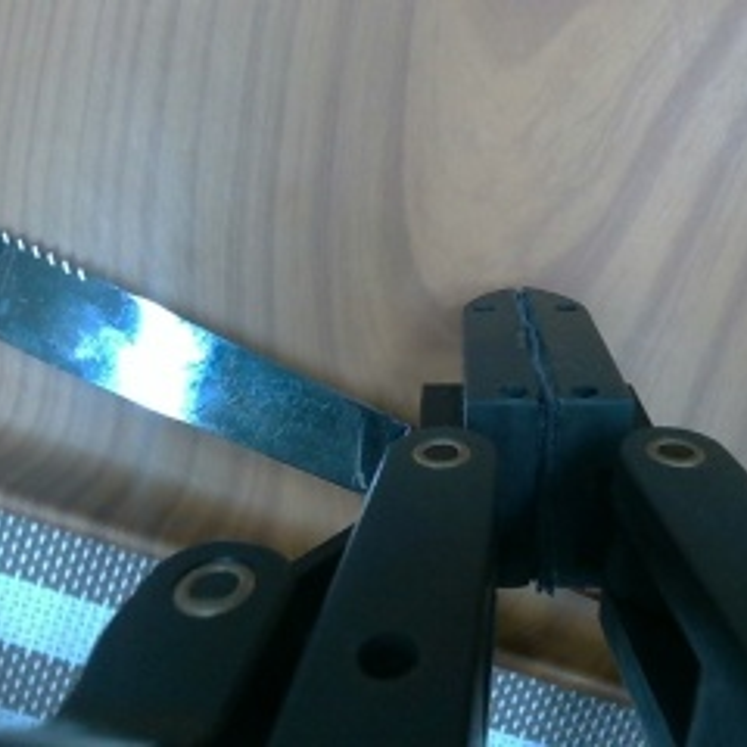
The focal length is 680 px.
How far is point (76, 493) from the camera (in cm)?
10.4
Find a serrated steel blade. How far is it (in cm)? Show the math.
Location: (126, 334)
Endpoints: (75, 376), (117, 288)
Span in pixels = √((117 − 75)² + (376 − 288)²) = 98 px
True span ≈ 1.5 cm
Depth = focal length × true span / span in pixels = 680 × 1.5 / 98 = 10.4 cm
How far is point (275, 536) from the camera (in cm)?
11.0
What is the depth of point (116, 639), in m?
0.05
